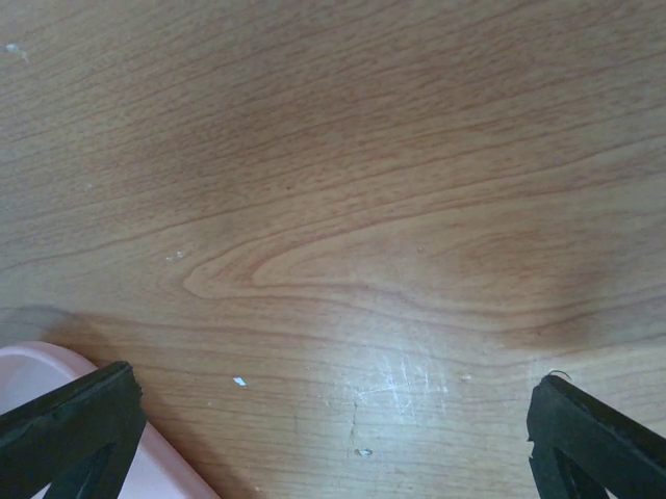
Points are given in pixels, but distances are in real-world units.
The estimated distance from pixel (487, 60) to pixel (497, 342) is 7.2 centimetres.
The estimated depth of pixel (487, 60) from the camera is 9.4 centimetres.
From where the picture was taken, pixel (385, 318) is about 11.8 centimetres away.
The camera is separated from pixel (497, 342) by 11.1 centimetres.
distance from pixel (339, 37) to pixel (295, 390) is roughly 10.6 centimetres
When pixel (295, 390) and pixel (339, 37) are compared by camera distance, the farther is pixel (295, 390).
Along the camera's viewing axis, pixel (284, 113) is 11.0 centimetres out.
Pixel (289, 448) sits 14.2 centimetres from the camera.
